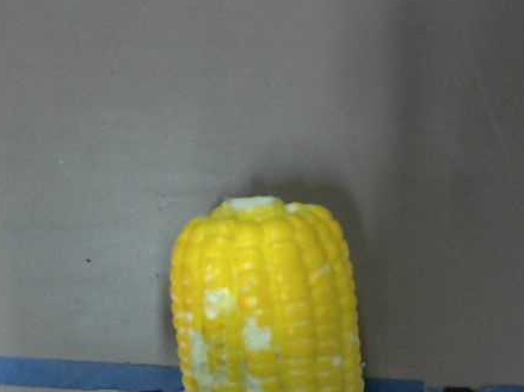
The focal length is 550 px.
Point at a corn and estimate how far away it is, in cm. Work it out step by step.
Pixel: (263, 287)
Endpoints: (181, 357), (358, 342)
Size in pixels = √((358 - 181)² + (357 - 342)²) = 178 px
Actual size ≈ 4.7 cm
Distance = focal length × actual size / size in pixels = 550 × 4.7 / 178 = 14.5 cm
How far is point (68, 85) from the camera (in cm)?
17.6
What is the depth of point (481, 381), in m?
0.18
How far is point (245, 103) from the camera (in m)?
0.17
